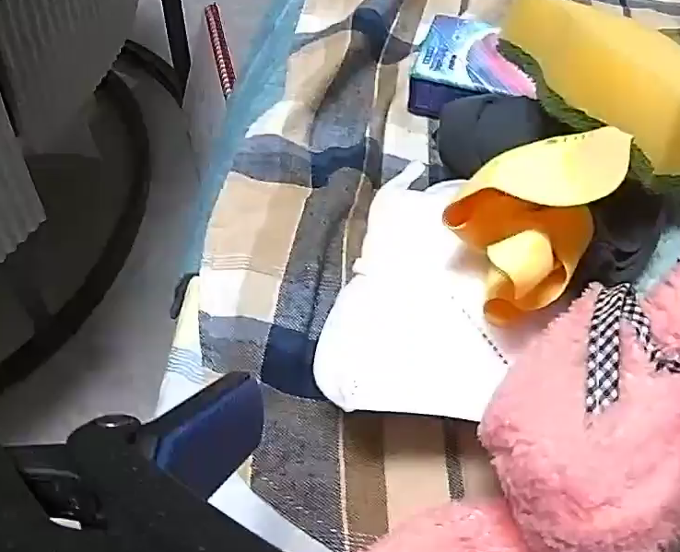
Is the camera closer to pixel (x=533, y=303) than to pixel (x=106, y=184)? Write 1 for yes and 0 for no.
Answer: 1
Is the camera closer to pixel (x=212, y=245) than to pixel (x=255, y=525)? Write 1 for yes and 0 for no.
Answer: 0
Is the camera closer to pixel (x=261, y=325) than to pixel (x=204, y=143)? Write 1 for yes and 0 for no.
Answer: 1
How much distance separates the camera from pixel (x=49, y=219)? Write numbers in words.
Answer: seventy-eight centimetres
In three-dimensional space, how far apart are pixel (x=255, y=525) and pixel (x=106, y=184)? Write numbers in words.
Answer: sixty-eight centimetres
